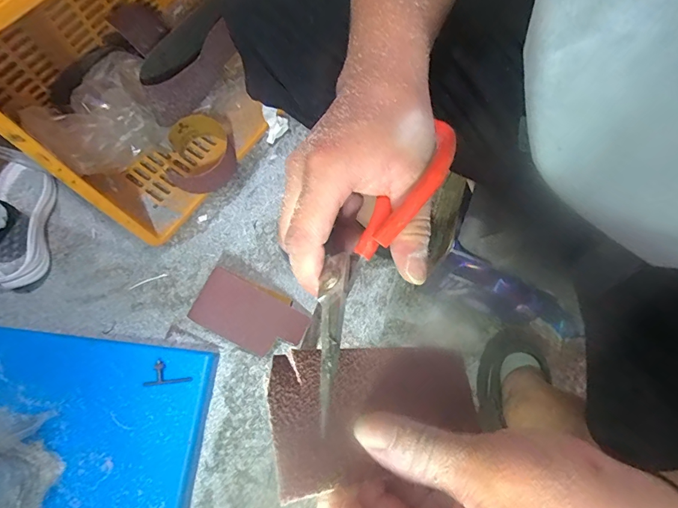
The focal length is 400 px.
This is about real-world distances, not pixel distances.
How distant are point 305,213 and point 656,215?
20.5 cm

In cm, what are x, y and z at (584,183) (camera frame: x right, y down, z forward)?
(16.3, -4.7, 26.6)

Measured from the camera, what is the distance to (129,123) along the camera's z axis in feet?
2.376

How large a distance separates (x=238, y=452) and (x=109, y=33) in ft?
2.916

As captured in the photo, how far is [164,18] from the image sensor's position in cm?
95.5

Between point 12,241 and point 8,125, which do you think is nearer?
point 8,125

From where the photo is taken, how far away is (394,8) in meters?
0.253

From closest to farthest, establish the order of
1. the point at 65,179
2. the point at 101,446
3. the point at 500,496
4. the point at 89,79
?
the point at 500,496, the point at 65,179, the point at 101,446, the point at 89,79

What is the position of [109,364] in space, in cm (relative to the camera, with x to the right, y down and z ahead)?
(-38.6, 18.5, 67.6)

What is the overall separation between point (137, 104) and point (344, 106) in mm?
665

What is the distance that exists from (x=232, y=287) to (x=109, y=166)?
306 mm

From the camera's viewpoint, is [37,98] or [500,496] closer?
[500,496]

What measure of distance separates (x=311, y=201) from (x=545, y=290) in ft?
1.450

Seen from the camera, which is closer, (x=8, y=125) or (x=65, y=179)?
(x=8, y=125)

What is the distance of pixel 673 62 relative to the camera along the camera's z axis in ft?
0.685

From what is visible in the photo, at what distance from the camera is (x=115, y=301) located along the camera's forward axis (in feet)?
2.483

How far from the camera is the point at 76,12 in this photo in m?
0.777

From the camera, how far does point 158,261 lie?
0.782 metres

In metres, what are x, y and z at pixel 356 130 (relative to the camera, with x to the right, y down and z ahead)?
(0.009, -0.063, 0.206)

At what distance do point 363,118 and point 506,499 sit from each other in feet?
0.575

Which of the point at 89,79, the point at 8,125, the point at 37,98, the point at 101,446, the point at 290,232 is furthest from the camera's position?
the point at 37,98

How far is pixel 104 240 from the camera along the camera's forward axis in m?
0.793

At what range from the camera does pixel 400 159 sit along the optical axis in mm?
210
